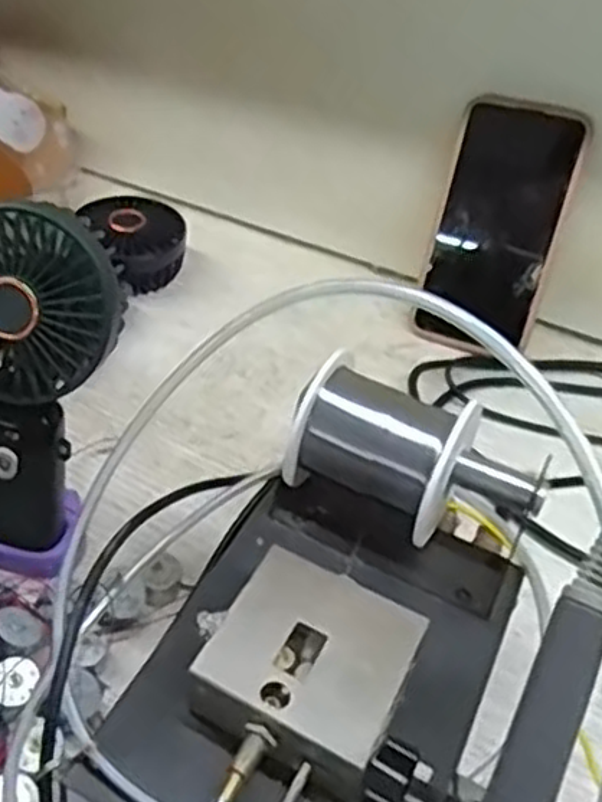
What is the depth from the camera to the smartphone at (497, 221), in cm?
59.6
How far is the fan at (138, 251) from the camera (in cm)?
67.5
